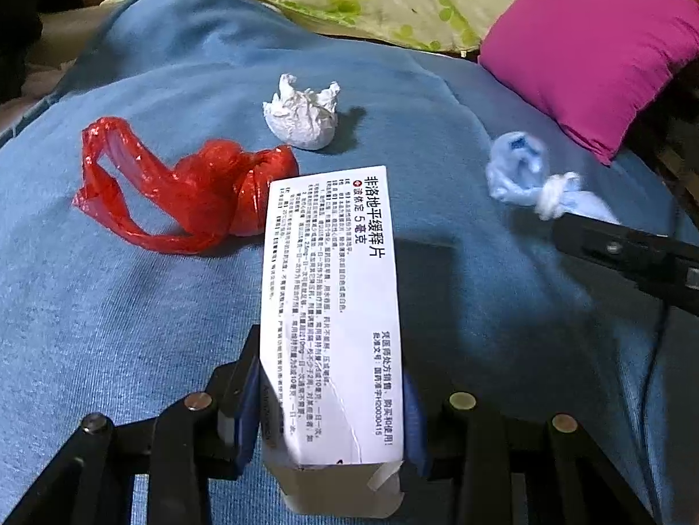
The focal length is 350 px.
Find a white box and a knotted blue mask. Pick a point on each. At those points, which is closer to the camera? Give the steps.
White box: pixel (332, 328), depth ≈ 9.9 cm
Knotted blue mask: pixel (533, 184), depth ≈ 14.2 cm
Depths: 9.9 < 14.2
Closer to the camera: white box
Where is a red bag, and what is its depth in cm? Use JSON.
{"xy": [188, 196], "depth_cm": 15.3}
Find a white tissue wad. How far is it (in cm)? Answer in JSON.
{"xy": [303, 115], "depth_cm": 23.5}
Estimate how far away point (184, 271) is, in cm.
17.4
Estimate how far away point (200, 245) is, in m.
0.18
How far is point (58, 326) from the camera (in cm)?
13.6
